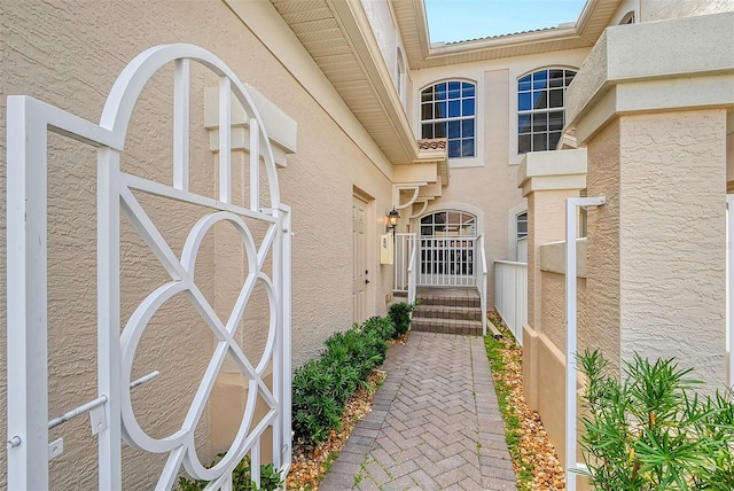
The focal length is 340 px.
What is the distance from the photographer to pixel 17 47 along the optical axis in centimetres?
119

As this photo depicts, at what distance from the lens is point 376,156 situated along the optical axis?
604cm

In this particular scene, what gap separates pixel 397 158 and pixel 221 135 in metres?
5.71

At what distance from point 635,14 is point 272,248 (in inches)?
320

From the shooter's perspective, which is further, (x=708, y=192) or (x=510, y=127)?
(x=510, y=127)

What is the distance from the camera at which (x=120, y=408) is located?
1015 millimetres

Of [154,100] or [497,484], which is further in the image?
[497,484]

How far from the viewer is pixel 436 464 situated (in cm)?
256

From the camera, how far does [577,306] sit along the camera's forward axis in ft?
7.14

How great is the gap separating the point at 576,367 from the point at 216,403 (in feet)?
7.09

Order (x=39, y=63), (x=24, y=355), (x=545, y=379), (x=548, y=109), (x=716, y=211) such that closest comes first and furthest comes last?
(x=24, y=355) → (x=39, y=63) → (x=716, y=211) → (x=545, y=379) → (x=548, y=109)

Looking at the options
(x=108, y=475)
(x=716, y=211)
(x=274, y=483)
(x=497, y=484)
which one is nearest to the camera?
(x=108, y=475)

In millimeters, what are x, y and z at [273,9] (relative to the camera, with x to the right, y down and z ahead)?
(-740, -1866, 2699)

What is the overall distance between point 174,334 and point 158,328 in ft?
0.38

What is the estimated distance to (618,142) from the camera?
1633 millimetres

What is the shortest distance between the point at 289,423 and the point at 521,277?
4.26m

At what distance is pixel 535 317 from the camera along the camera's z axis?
3.37 metres

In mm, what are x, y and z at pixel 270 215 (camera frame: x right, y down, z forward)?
(-581, -182, 2045)

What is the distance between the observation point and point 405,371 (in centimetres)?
444

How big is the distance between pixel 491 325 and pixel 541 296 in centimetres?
322

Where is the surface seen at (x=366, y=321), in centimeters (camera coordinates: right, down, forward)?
(-1, 118, 527)

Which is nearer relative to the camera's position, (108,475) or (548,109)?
(108,475)

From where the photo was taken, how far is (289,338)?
2221mm
